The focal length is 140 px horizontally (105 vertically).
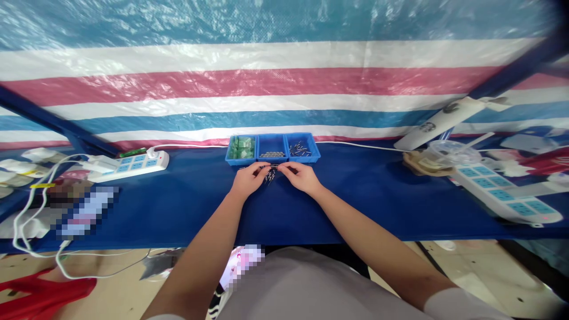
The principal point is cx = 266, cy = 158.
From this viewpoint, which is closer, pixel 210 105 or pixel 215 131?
pixel 210 105

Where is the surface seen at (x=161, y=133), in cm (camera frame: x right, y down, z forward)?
(-37.2, -11.9, 49.7)

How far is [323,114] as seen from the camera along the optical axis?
44.1 cm

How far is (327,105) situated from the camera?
413 millimetres

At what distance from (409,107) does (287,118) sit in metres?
0.339

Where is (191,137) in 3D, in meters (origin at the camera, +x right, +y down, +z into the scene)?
(-0.264, -0.101, 0.499)

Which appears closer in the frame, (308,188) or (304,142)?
(308,188)

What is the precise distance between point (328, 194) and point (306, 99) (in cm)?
34.1

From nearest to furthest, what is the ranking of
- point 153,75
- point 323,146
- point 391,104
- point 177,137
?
point 153,75 < point 391,104 < point 177,137 < point 323,146

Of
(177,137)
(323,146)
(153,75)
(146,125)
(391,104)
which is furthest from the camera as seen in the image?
(323,146)

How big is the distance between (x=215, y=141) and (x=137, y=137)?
28.7 cm

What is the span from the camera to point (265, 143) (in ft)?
1.707

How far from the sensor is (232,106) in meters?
0.403

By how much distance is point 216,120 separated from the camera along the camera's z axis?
0.446 m

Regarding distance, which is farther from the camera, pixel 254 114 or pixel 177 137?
pixel 177 137

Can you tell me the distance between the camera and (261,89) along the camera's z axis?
14.33 inches

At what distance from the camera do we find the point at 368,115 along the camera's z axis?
16.59 inches

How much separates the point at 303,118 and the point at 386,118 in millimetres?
243

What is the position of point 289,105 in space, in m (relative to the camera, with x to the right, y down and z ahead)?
(0.069, -0.208, 0.413)

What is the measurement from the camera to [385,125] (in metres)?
0.450

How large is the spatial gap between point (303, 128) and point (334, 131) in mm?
115

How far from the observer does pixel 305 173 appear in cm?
35.2

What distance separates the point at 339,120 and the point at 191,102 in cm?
45.2
